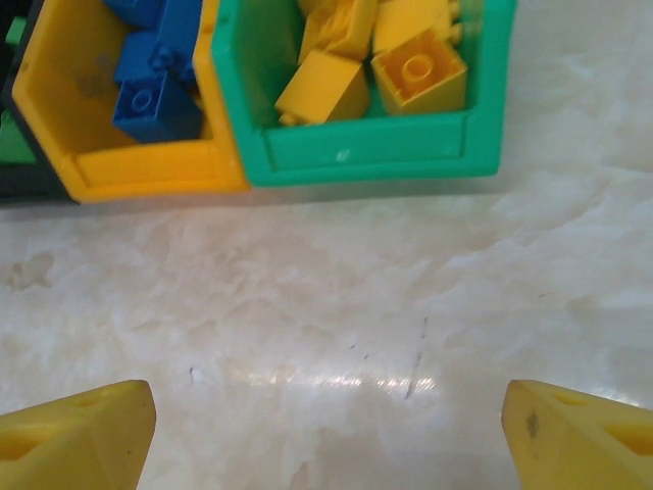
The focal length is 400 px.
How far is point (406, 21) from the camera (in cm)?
20.2
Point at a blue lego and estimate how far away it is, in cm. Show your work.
Pixel: (155, 109)
Opposite edges: (115, 112), (195, 104)
Apparent span = √((195 − 115)² + (112 − 104)²) = 80 px
Physical span ≈ 4.7 cm
Depth = focal length × physical span ÷ apparent span = 400 × 4.7 ÷ 80 = 23.5 cm
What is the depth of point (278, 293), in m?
0.219
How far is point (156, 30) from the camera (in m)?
0.259
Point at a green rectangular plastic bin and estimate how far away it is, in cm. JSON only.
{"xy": [257, 38], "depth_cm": 19.4}
